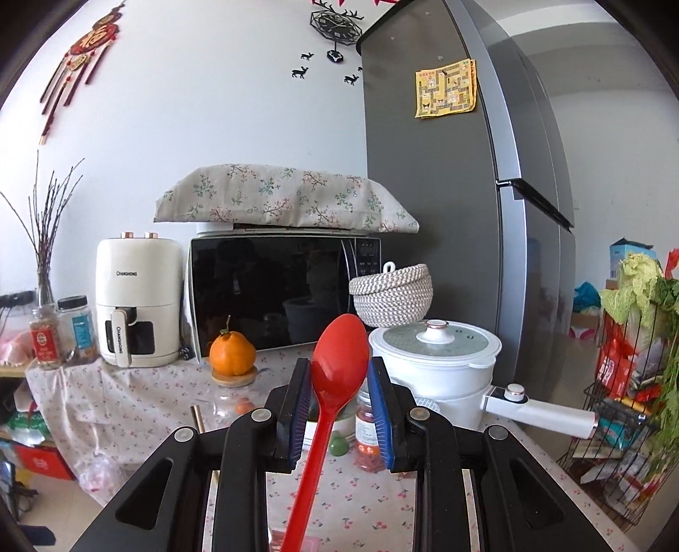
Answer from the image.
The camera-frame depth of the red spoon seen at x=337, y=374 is 0.117 m.
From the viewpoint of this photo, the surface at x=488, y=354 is 0.336 m away.
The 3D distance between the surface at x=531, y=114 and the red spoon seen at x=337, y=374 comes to 0.959 m.
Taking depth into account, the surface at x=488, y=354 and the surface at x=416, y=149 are 0.664 m apart.
